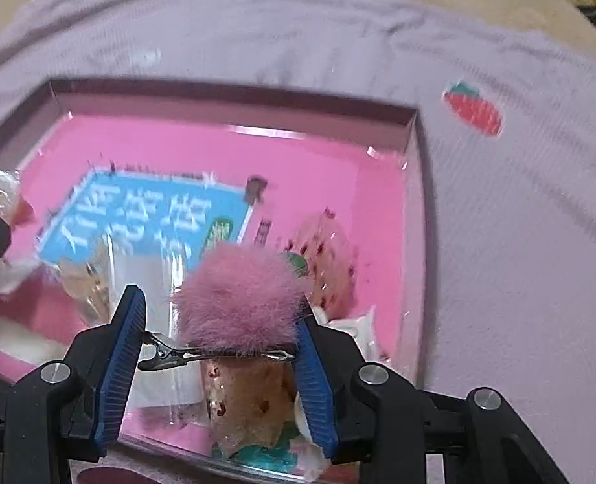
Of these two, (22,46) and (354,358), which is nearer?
(354,358)

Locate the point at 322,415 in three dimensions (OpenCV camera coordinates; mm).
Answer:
(6, 36, 78)

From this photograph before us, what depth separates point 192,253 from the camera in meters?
0.215

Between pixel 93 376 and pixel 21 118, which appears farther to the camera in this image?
pixel 21 118

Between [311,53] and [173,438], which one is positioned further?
[311,53]

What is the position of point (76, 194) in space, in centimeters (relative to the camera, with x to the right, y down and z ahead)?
(-15.0, -3.1, 24.0)

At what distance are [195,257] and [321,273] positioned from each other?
0.243ft

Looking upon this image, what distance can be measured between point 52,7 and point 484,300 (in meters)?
0.631

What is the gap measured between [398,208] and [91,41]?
37.7 cm

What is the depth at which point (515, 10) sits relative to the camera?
1.654 feet

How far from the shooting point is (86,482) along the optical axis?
0.132 metres

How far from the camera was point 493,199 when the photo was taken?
0.816 feet

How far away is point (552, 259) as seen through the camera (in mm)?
220

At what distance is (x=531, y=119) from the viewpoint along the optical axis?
305mm

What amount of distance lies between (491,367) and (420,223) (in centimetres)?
8.8

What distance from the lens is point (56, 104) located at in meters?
0.286

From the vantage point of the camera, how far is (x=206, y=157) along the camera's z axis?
0.865 ft

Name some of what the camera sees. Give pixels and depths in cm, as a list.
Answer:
- pink fluffy pom-pom hair clip [240,299]: 10.7 cm
